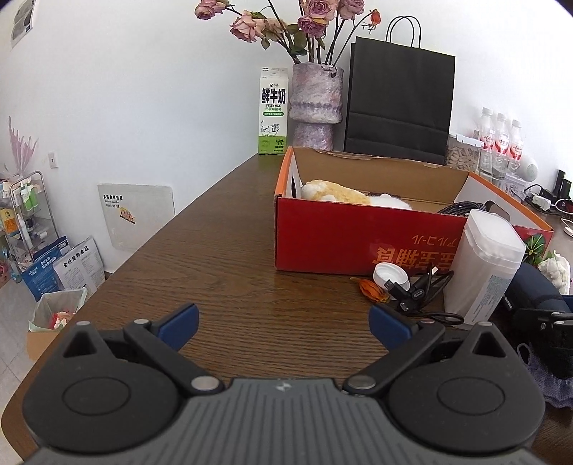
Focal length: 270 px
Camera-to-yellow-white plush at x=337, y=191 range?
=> roughly 262 mm
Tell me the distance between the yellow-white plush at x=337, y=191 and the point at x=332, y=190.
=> roughly 11 mm
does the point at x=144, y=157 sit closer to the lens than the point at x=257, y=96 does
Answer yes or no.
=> no
